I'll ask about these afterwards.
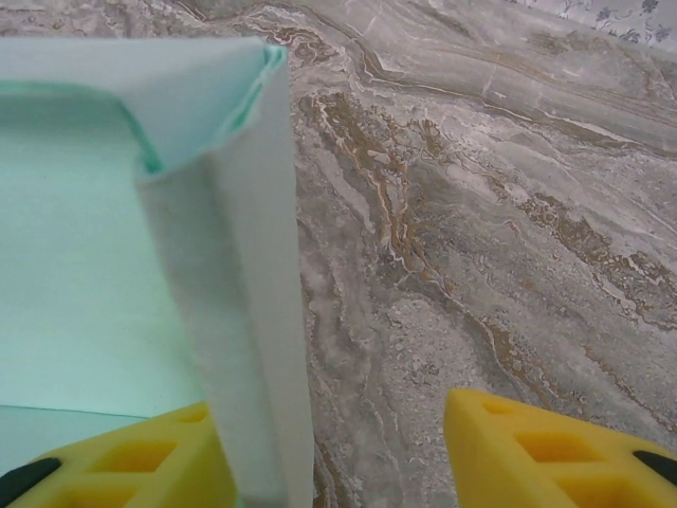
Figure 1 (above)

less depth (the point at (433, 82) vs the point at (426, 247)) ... The point at (426, 247).
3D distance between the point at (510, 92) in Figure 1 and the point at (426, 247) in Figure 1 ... 156 millimeters.
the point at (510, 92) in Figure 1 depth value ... 313 millimeters.
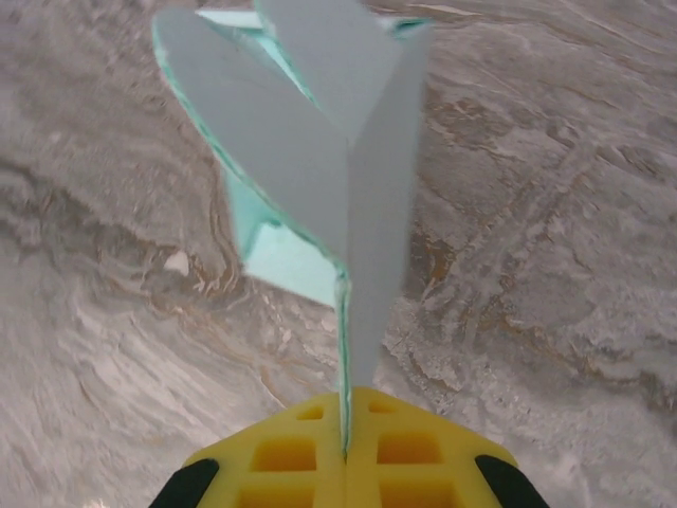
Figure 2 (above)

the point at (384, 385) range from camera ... 280 millimeters.
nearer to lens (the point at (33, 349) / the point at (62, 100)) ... The point at (33, 349).
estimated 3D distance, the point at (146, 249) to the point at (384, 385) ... 212 millimeters.
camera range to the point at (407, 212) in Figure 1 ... 259 millimeters.
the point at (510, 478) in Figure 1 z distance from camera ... 61 millimeters.
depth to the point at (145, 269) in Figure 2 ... 322 millimeters.
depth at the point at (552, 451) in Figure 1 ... 72 millimeters.
